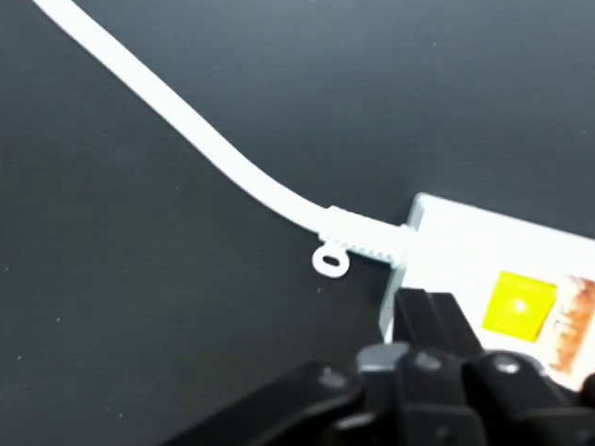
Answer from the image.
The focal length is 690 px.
### What's the spatial distance between the spot at pixel <430, 48> and the spot at pixel <553, 177>? Give it in cm.
6.5 centimetres.

### What's the camera's distance to the spot at pixel <416, 134>? Give it in cm.
25.0 centimetres.

### distance from the spot at pixel <170, 383> to the spot at pixel <242, 373>? Give it in cm.
3.0 centimetres.

